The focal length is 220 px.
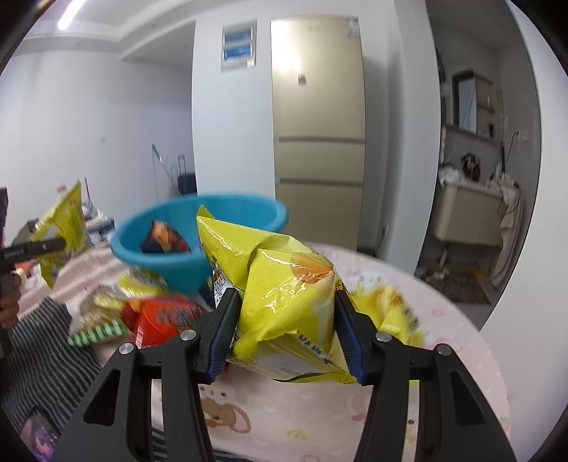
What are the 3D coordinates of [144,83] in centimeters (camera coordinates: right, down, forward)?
(-190.8, -209.7, 196.9)

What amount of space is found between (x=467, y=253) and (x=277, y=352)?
90.68 inches

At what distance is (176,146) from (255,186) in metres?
2.112

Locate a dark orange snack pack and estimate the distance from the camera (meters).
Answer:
(163,242), 0.321 meters

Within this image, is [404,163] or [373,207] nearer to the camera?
[404,163]

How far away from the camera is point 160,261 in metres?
0.239

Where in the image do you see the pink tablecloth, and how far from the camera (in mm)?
[301, 419], 151 mm

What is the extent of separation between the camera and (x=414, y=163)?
107.4cm

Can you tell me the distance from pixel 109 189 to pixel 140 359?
2.854 metres

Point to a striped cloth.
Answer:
(45,340)

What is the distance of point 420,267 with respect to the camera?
1.583 meters

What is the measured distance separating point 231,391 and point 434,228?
1563 millimetres

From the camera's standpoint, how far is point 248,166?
1.775 m

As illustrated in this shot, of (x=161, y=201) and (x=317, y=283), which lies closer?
(x=317, y=283)

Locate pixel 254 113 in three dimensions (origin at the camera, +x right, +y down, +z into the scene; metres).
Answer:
(-0.237, -1.003, 1.567)

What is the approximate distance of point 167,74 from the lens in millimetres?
2287

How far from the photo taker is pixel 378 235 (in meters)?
1.666

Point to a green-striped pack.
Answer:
[99, 330]

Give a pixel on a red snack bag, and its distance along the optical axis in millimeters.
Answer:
(159, 320), 149 millimeters

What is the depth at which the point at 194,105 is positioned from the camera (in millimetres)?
1615

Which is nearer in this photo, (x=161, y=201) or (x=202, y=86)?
(x=202, y=86)

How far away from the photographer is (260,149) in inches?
66.68
